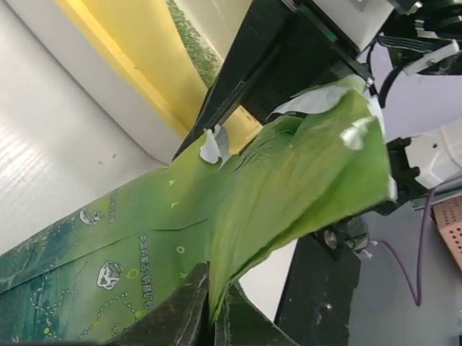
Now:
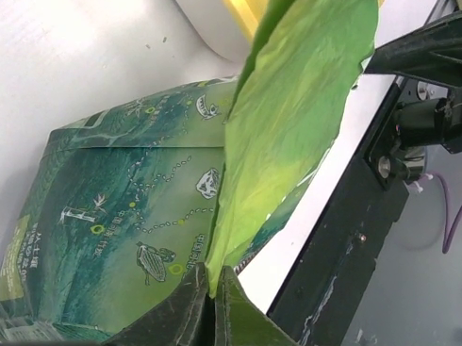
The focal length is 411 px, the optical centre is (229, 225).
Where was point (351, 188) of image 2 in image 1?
[305, 261]
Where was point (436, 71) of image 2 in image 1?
hidden
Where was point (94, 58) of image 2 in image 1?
[55, 176]
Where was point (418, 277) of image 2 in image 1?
[393, 339]
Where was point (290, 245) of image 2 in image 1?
hidden
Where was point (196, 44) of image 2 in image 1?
[142, 157]
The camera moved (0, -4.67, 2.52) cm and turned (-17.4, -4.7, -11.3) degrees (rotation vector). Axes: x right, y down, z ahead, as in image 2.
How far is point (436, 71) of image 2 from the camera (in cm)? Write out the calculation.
Same point in image 1: hidden, so can't triangulate
Depth by eye ≈ 24.5 cm
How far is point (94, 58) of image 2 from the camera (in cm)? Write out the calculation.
Same point in image 1: (55, 176)
Lens distortion: small
Corrected for the turn = (55, 176) rotated by (17.4, 4.7, 11.3) degrees = (105, 11)
Shift in y = 11 - 58 = -47 px
Pixels from centre = 11 - 225 = -214 px
Depth = (focal length * move down - pixels from centre * move ahead) / shift = (411 * (-4.67) - (-214) * 2.52) / (-47) = (-1919.37 - (-539.28)) / (-47) = -1380.09 / (-47) = 29.4 cm
